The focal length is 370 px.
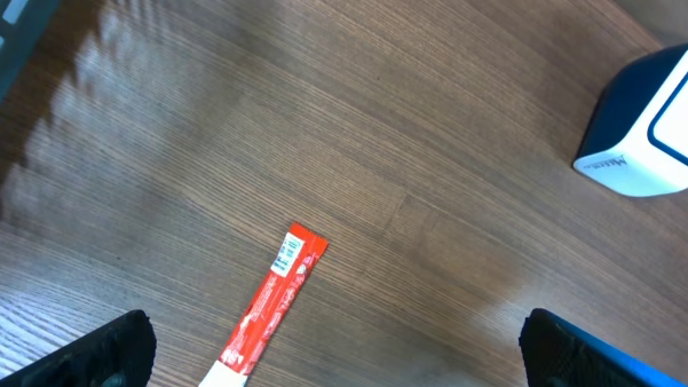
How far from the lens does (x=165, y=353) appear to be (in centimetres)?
28.8

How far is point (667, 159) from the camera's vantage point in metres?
0.32

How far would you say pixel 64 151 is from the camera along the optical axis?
0.27m

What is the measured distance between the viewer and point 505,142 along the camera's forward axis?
1.179 ft

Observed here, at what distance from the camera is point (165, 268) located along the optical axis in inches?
11.38

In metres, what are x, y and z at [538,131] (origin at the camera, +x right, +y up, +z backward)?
(0.192, 0.062, -0.368)

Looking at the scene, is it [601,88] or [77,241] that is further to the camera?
[601,88]

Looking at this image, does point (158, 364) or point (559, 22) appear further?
point (559, 22)

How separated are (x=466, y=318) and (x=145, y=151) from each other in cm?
31.5

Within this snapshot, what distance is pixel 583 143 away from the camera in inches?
14.92

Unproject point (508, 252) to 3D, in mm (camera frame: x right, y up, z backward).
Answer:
(159, -57, -359)

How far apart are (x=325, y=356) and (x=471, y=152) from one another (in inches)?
8.92

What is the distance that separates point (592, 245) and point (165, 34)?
1.458 feet

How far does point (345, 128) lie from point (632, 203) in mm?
320

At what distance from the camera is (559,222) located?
14.66 inches

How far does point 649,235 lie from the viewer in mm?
399

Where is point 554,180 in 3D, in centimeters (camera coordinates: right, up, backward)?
(21.0, 1.3, -37.2)

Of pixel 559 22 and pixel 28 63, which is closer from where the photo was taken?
pixel 28 63

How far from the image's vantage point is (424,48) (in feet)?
1.12

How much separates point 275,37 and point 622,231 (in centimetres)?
39.8

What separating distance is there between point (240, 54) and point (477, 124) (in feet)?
0.73
